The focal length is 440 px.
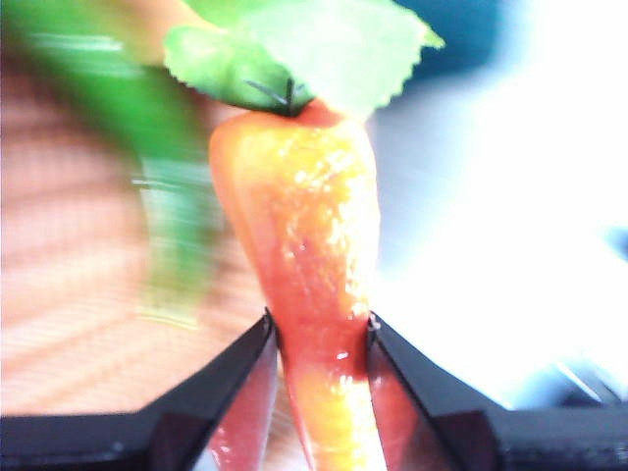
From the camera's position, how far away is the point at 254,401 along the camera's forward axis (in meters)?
0.109

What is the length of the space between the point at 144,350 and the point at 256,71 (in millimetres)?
152

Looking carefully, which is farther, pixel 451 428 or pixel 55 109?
pixel 55 109

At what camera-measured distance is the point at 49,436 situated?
0.181 feet

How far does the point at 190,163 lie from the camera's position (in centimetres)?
18.4

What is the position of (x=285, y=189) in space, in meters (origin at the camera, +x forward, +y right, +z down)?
(0.105, -0.009, -0.011)

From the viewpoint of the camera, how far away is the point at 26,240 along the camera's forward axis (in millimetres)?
162

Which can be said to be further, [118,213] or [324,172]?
[118,213]

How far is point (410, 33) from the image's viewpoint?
0.111 meters

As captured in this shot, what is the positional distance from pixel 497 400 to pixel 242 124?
0.082 metres

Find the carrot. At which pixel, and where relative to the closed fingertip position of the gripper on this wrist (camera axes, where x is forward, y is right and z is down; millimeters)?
(312, 254), offset (-21, -2, -22)

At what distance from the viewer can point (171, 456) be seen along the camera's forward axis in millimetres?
76

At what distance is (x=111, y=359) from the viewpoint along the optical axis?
0.197 m

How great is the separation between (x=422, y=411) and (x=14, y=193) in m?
0.152

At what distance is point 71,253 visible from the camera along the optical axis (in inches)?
6.83

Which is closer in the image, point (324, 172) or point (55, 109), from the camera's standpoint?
point (324, 172)

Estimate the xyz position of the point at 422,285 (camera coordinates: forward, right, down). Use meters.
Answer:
(0.352, 0.080, 0.039)

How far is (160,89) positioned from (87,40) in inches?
1.03
